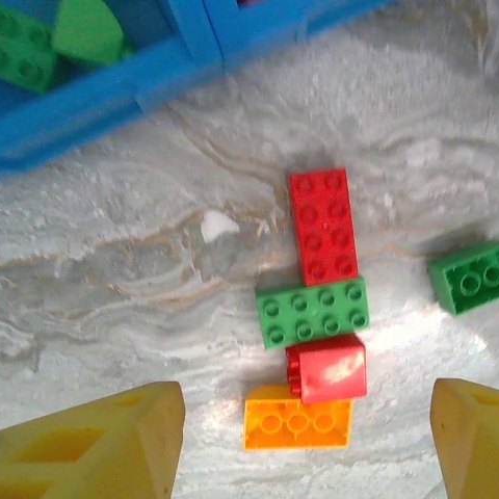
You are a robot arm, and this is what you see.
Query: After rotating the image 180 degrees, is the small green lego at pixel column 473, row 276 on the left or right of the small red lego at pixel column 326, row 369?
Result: left
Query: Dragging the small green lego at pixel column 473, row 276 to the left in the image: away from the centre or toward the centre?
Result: toward the centre
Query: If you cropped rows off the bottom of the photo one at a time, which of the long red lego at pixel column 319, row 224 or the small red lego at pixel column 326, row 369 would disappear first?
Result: the small red lego
